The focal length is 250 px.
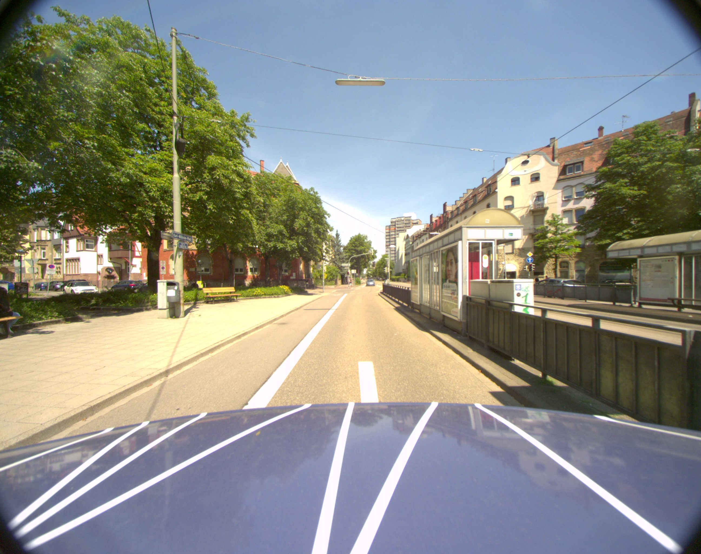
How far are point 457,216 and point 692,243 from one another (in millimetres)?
49736

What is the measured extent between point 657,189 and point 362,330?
27892mm

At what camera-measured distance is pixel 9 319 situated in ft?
18.1

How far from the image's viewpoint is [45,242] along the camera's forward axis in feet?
148

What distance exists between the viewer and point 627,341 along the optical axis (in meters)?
2.18

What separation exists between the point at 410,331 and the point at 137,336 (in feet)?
25.1

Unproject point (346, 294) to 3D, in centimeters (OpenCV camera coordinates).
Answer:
(-60, 156, 2572)

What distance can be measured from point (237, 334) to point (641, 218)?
92.4ft

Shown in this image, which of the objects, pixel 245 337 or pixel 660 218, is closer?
pixel 245 337

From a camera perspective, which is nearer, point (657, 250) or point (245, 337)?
point (245, 337)

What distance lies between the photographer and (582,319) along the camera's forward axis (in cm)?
940

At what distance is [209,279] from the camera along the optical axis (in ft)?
106

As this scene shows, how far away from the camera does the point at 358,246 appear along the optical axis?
6132cm

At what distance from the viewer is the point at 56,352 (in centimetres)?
508

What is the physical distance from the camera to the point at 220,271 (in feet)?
109

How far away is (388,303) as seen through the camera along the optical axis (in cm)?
1514

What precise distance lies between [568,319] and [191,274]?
35.5 meters

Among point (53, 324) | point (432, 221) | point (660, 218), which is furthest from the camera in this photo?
point (432, 221)

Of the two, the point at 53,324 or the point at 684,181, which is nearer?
the point at 53,324

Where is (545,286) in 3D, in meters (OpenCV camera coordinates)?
(12.49, 0.46, 15.91)

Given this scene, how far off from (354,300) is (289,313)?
7.39 meters

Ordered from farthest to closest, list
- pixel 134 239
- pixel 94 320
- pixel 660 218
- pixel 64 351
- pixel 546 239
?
1. pixel 546 239
2. pixel 660 218
3. pixel 134 239
4. pixel 94 320
5. pixel 64 351

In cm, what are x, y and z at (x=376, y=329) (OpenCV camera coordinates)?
(76, 158, 779)
